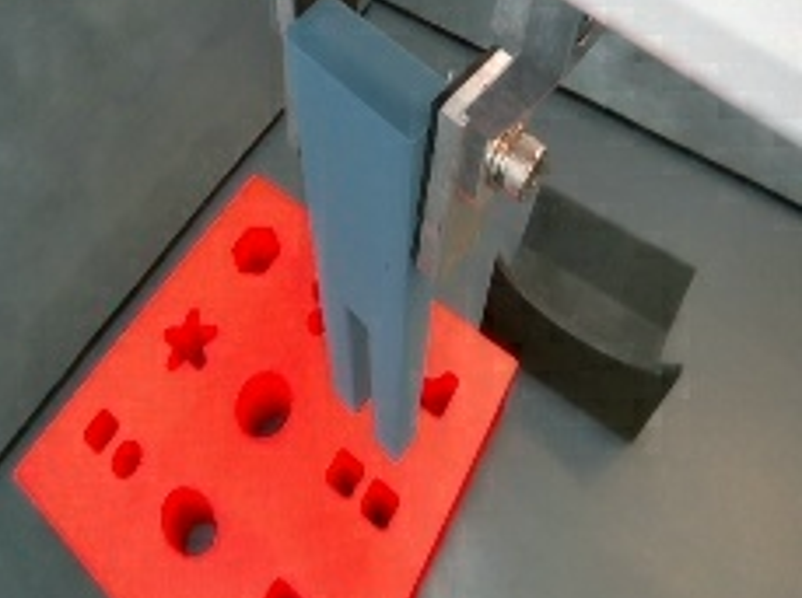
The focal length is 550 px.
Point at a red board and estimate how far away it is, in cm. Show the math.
Location: (208, 473)
Edge pixels: (109, 351), (417, 582)
Apparent size = sqrt((417 - 109)^2 + (582 - 351)^2) = 385 px
True size ≈ 22.7 cm
Depth = focal length * true size / apparent size = 550 * 22.7 / 385 = 32.4 cm
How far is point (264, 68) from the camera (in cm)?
52.5
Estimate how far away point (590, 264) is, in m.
0.425
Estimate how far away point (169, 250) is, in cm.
46.8
